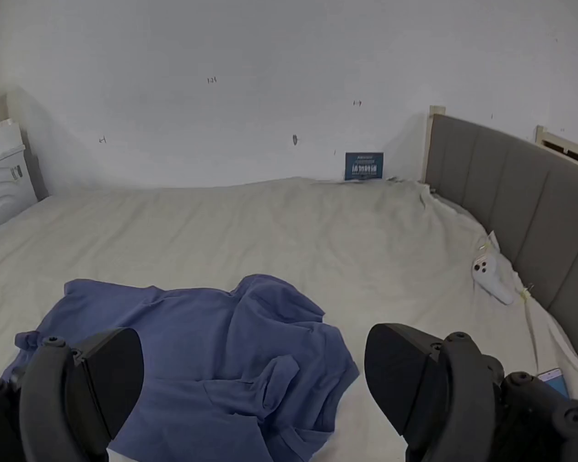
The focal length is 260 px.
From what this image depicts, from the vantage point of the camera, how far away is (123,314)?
436 millimetres

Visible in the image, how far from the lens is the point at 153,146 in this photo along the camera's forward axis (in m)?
1.057

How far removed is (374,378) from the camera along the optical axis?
96 mm

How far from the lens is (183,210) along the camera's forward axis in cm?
86.3

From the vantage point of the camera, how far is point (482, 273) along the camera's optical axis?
0.477m

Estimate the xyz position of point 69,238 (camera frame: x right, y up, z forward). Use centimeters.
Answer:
(-74.1, -4.2, 67.1)

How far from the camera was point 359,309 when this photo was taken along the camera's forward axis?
0.471 m

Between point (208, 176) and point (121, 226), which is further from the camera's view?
point (208, 176)

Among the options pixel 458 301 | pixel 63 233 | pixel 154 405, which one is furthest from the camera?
pixel 63 233

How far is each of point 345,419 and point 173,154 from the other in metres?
1.166

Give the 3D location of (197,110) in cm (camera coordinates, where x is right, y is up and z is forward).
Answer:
(-38.6, 51.4, 98.5)

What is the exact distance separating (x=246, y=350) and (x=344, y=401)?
0.562 ft

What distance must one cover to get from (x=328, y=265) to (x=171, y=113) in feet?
3.069

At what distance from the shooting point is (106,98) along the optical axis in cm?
92.1

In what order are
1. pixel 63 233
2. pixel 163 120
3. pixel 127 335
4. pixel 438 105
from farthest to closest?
pixel 163 120, pixel 438 105, pixel 63 233, pixel 127 335

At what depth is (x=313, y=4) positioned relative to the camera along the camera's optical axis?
0.766 m

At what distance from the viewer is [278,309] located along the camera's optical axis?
0.433 m

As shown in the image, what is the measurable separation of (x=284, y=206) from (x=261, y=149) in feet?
1.172

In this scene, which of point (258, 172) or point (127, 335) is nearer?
point (127, 335)

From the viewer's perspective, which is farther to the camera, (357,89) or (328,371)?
(357,89)

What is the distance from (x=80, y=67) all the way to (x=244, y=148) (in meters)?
0.974

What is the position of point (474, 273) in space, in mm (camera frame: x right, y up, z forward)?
(424, -104, 499)

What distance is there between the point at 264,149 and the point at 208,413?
3.255 ft
